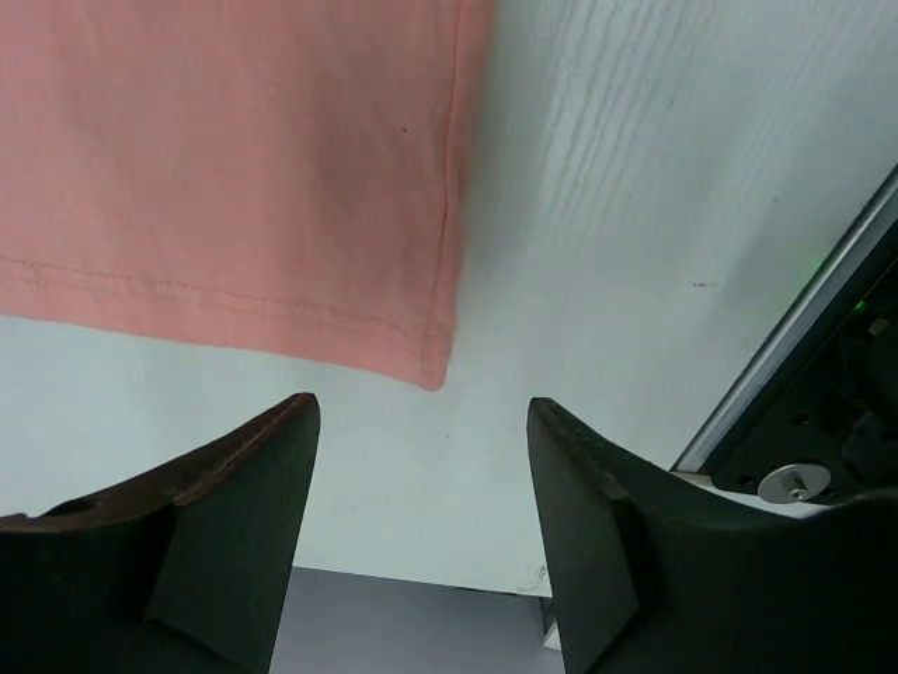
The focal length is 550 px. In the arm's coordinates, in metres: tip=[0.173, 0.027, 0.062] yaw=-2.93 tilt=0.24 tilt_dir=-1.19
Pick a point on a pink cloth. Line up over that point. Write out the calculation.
Pink cloth: pixel (232, 172)
Where the gripper would land: (434, 302)
Offset right in the image ≈ -0.061 m
Offset up in the image ≈ 0.047 m
Image right, in the arm's axes = (cos(yaw), sin(yaw)) = (cos(-2.93), sin(-2.93)) = (-0.978, -0.210)
Image up, in the arm's axes = (-sin(yaw), cos(yaw)) = (0.210, -0.978)
Move = offset right × image right + offset up × image up = -0.061 × (-0.978, -0.210) + 0.047 × (0.210, -0.978) = (0.070, -0.033) m
Goal = tip + move = (0.173, 0.027) + (0.070, -0.033) = (0.243, -0.006) m
Length of the move = √(0.070² + (-0.033)²) = 0.077 m
Lined up before the move (within 0.02 m)? 0.077 ≥ 0.02, so no
